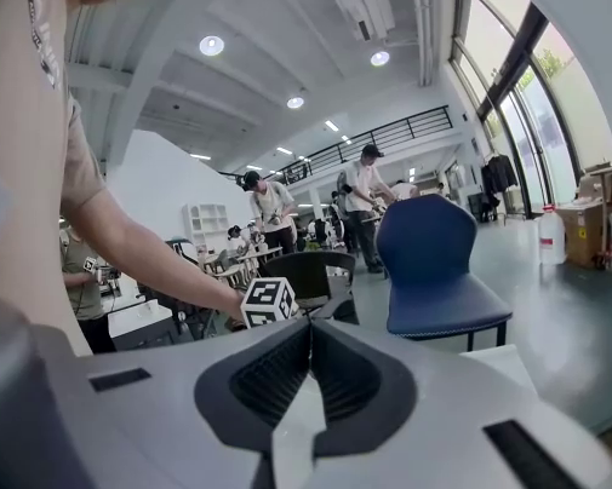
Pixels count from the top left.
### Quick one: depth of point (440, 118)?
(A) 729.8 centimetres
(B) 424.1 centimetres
(B)

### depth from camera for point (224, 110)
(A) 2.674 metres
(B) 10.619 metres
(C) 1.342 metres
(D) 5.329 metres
(D)

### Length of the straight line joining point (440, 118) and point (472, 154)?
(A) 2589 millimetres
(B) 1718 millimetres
(B)

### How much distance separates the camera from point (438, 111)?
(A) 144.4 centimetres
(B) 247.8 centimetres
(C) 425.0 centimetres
(C)

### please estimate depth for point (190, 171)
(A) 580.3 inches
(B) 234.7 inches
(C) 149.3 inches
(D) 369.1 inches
(C)

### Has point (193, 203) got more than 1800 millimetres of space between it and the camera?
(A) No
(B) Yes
(B)

